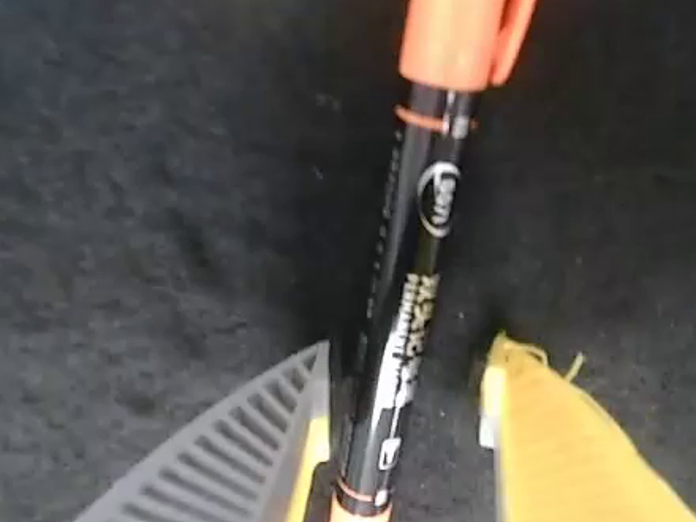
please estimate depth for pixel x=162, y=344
Depth: 138 millimetres.
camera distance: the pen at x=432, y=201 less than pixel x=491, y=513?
yep
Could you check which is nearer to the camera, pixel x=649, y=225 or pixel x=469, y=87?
Pixel x=469, y=87, it seems.
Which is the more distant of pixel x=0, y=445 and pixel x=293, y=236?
Pixel x=0, y=445 is the more distant one.
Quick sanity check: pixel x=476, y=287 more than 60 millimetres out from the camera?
yep
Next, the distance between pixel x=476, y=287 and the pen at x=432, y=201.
Straight line: 27 millimetres.
